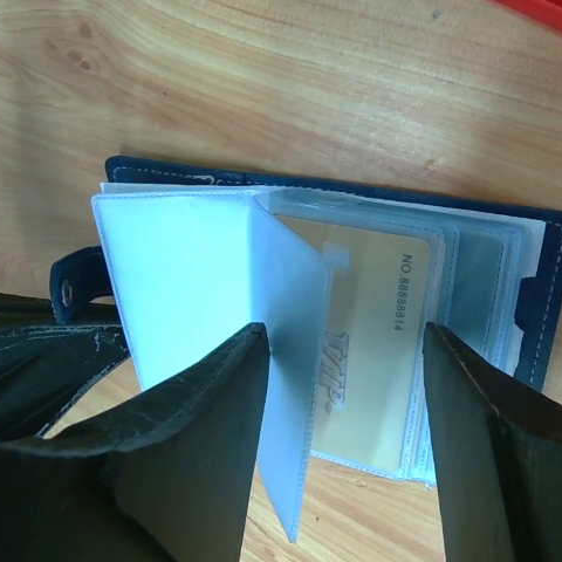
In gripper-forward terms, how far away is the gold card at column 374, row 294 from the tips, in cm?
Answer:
0.8 cm
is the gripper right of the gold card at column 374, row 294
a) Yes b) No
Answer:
b
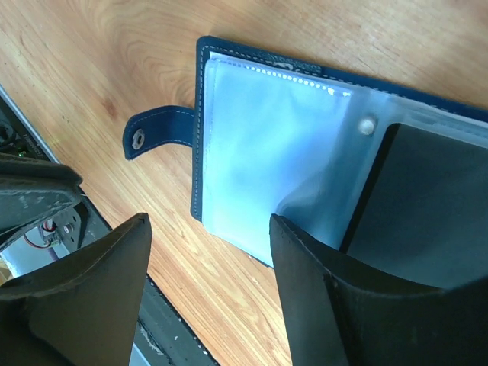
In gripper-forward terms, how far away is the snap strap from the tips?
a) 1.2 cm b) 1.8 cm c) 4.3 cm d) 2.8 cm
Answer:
c
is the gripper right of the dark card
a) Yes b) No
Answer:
b
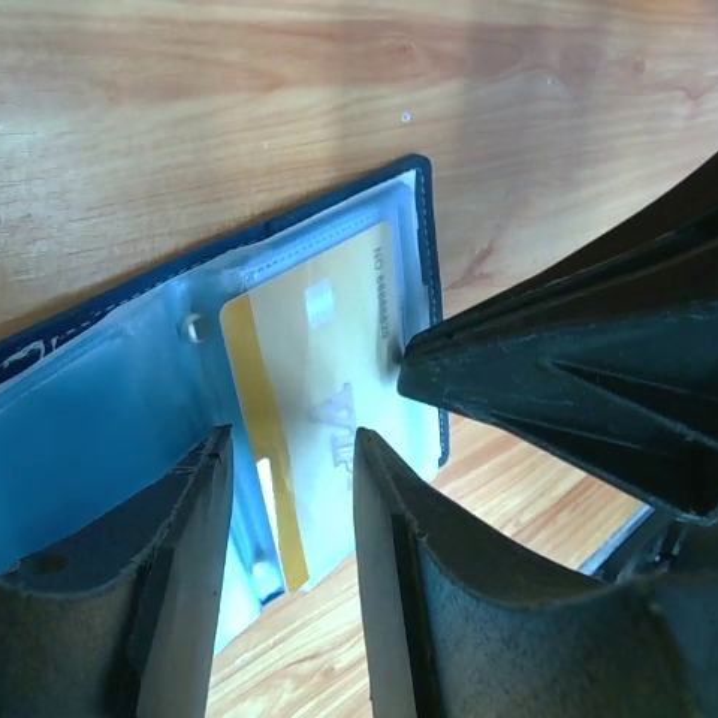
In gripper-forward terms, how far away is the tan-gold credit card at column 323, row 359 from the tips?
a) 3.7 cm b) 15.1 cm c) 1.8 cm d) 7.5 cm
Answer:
c
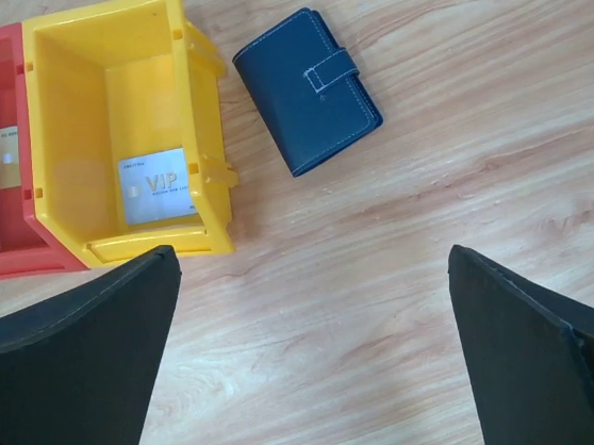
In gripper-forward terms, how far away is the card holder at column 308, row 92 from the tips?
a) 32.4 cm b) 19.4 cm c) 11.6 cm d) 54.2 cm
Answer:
b
